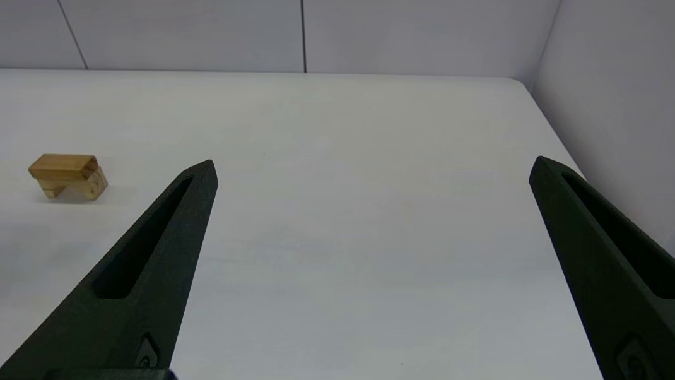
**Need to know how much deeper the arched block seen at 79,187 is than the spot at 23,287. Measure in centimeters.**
7.2

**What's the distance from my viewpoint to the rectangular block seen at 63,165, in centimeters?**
40.3

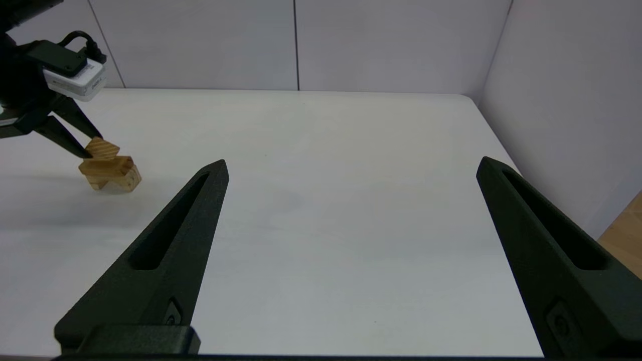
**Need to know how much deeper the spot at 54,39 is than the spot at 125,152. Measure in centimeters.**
12.5

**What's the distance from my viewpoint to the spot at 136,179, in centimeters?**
43.7

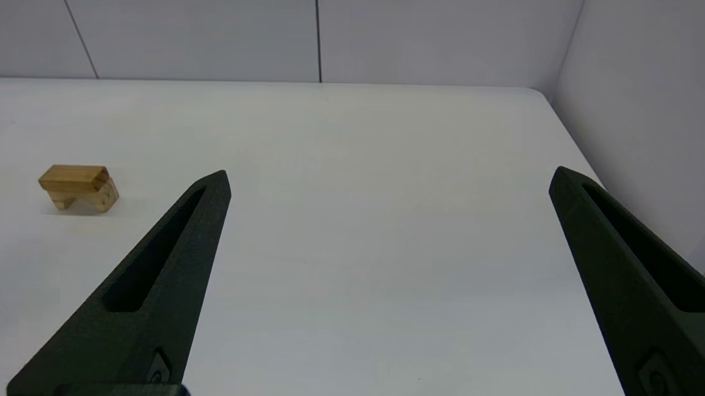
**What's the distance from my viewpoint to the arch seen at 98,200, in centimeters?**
41.7

